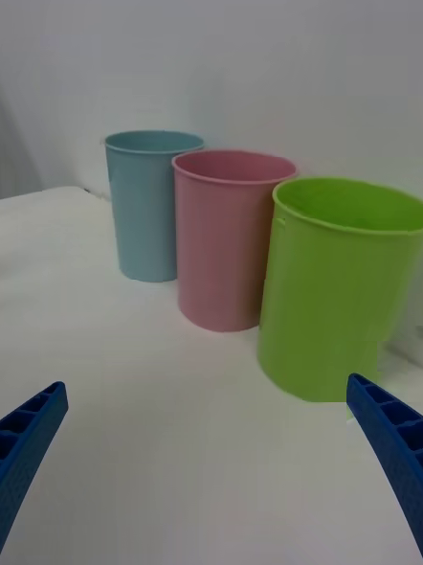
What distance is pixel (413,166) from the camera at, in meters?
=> Roughly 0.436 m.
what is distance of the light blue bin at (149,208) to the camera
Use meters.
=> 0.581 m, roughly.
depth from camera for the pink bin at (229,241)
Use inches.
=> I'd estimate 18.7 in.
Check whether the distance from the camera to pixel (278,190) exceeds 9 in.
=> yes
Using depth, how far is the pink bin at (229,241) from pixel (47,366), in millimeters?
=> Best guess: 281 mm.
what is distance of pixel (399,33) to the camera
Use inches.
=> I'd estimate 15.8 in.
